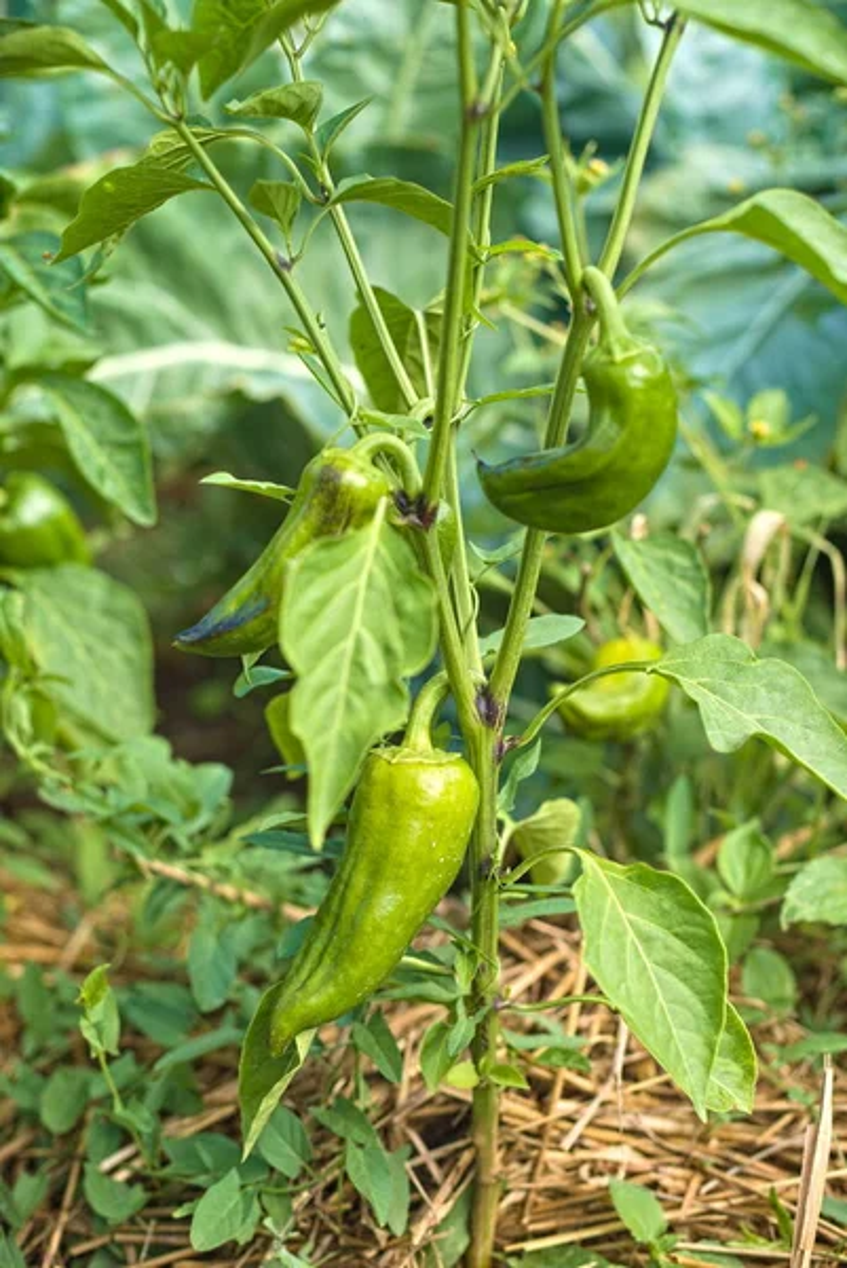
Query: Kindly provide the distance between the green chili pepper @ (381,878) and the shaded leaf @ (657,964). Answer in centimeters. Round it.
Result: 10
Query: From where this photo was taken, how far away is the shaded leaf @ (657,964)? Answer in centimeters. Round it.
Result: 69
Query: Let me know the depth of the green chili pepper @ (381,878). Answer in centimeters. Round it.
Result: 70
